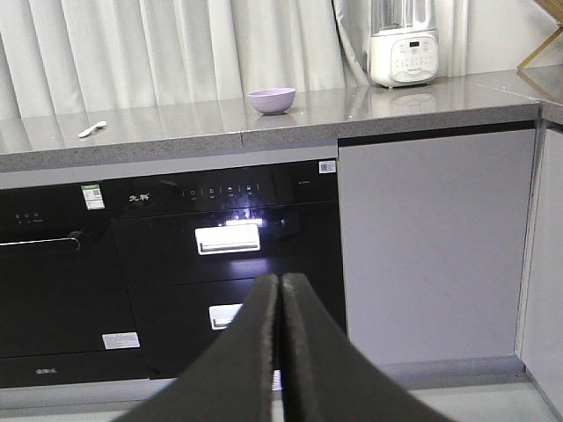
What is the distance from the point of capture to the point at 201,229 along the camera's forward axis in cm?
112.8

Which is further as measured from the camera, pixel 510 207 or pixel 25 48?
pixel 25 48

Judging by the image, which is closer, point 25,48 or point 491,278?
point 491,278

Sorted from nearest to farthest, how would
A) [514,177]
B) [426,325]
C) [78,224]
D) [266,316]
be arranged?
[266,316]
[514,177]
[78,224]
[426,325]

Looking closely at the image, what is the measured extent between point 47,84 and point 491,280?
1.618 meters

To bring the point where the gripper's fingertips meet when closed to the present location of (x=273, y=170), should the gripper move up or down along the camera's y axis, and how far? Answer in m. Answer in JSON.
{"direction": "up", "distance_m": 0.097}

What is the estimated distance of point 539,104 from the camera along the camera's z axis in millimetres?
983

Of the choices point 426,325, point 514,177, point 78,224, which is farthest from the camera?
point 426,325

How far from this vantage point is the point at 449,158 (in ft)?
3.410

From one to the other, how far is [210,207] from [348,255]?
14.84 inches

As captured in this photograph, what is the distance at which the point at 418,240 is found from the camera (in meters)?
1.120

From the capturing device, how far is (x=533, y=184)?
3.464 feet

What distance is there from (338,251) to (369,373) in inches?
42.69

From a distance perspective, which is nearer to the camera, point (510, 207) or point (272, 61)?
point (510, 207)

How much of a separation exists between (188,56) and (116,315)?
0.908m

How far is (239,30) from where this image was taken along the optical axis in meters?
1.559

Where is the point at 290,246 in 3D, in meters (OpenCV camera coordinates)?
(0.028, 0.129, 1.141)

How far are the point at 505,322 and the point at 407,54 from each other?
0.824 metres

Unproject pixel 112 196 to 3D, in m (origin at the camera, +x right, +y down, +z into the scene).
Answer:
(-0.418, -0.002, 1.099)

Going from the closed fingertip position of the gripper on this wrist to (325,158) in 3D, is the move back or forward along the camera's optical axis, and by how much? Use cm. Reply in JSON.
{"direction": "forward", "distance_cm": 93.6}

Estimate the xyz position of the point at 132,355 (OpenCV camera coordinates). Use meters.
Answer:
(-0.426, 0.458, 1.276)

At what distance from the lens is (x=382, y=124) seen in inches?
39.57

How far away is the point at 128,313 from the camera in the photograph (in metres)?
1.222

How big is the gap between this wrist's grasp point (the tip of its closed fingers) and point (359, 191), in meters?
0.977

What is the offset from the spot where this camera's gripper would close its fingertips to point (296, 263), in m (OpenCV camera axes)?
(0.044, 0.145, 1.037)

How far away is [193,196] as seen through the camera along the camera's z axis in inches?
43.17

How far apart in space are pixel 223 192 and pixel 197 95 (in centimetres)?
66.8
